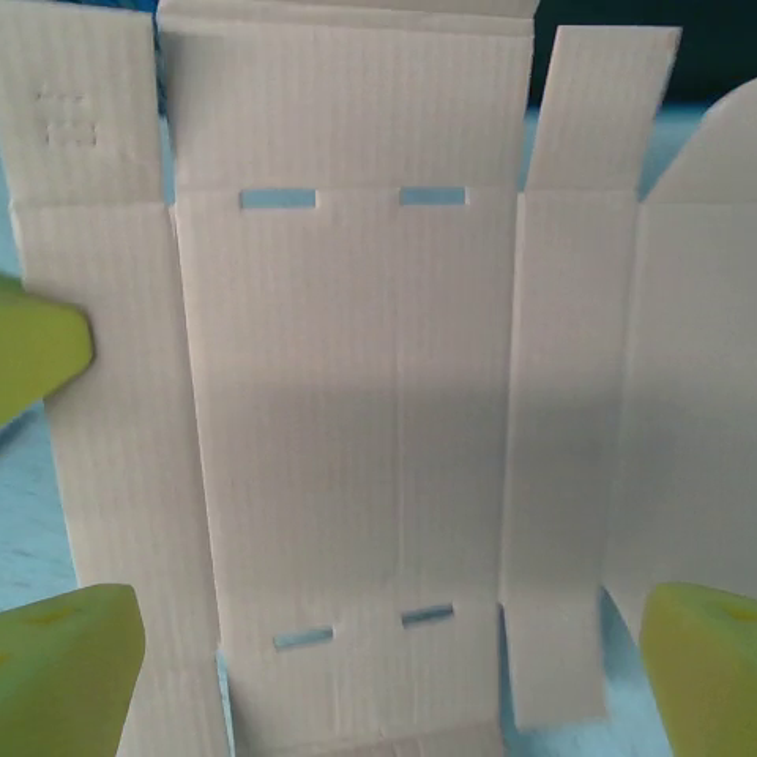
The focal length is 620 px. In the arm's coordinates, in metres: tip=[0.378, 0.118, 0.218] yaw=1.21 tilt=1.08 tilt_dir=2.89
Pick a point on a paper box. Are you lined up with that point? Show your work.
Paper box: pixel (372, 410)
Spot straight below the gripper: (473, 728)
Gap right in the picture ≈ -0.017 m
Gap up in the picture ≈ 0.075 m
Picture right, in the arm's axes = (cos(yaw), sin(yaw)) = (cos(1.21), sin(1.21)) = (0.353, 0.936)
Picture up, in the arm's axes = (-sin(yaw), cos(yaw)) = (-0.936, 0.353)
Move = gap right × picture right + gap up × picture up = -0.017 × (0.353, 0.936) + 0.075 × (-0.936, 0.353) = (-0.076, 0.011) m
New position = tip + move = (0.378, 0.118) + (-0.076, 0.011) = (0.302, 0.129) m
Length of the move = √((-0.076)² + 0.011²) = 0.077 m
Lined up (within 0.02 m)? 0.077 ≥ 0.02, so no
